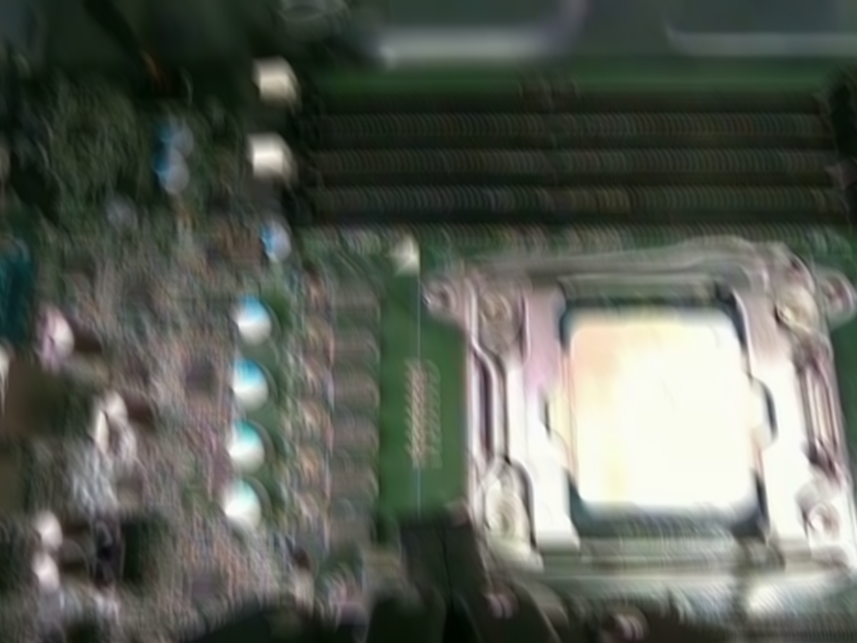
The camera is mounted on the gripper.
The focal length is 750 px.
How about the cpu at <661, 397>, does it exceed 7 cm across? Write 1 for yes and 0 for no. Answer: 0
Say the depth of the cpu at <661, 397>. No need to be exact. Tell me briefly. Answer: Looks like 16 cm.
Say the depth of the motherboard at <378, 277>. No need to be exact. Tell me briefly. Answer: 18 cm.
